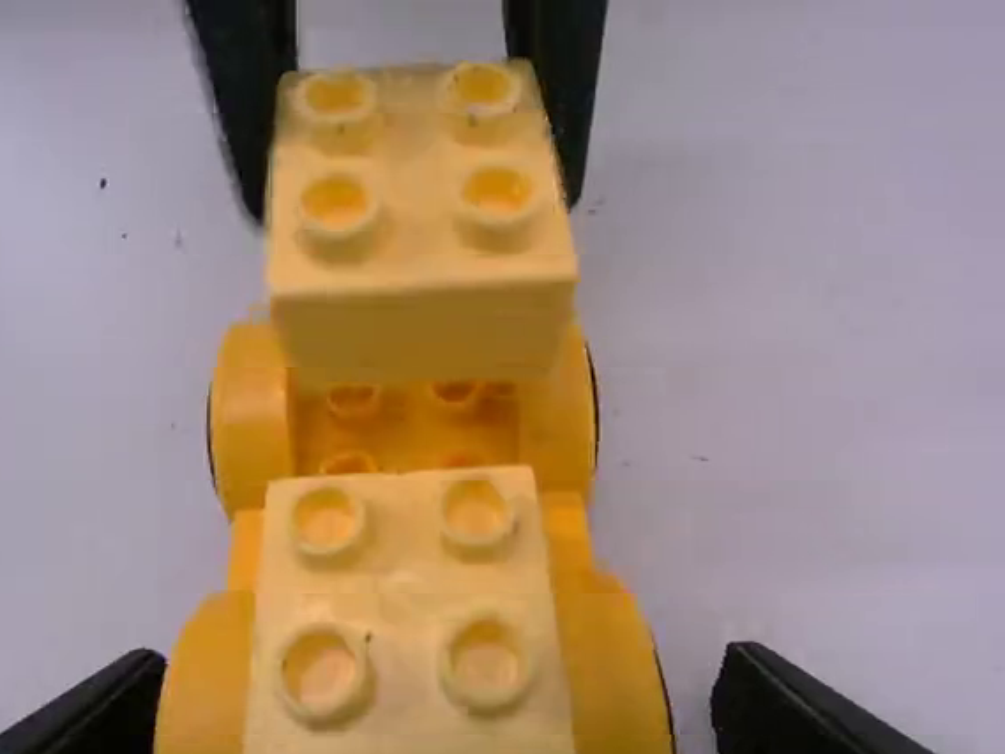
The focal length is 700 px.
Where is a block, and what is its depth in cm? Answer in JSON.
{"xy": [423, 263], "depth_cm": 7.1}
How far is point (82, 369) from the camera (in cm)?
14.5
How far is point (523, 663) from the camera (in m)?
0.063
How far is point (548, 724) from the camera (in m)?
0.061
